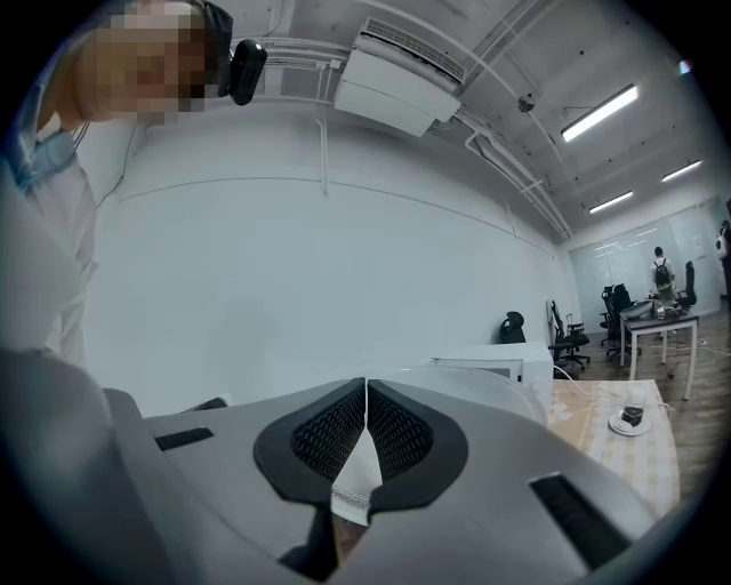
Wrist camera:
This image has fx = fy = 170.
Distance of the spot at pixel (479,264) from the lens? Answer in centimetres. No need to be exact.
Maybe 146 cm.
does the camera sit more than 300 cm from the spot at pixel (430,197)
no
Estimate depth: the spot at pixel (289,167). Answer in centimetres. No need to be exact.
96 cm.
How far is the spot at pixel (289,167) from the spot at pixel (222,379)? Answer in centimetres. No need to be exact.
I'd say 133 cm.
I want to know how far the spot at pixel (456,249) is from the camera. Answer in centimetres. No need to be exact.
It's 137 cm away.
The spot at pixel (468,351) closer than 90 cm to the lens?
yes
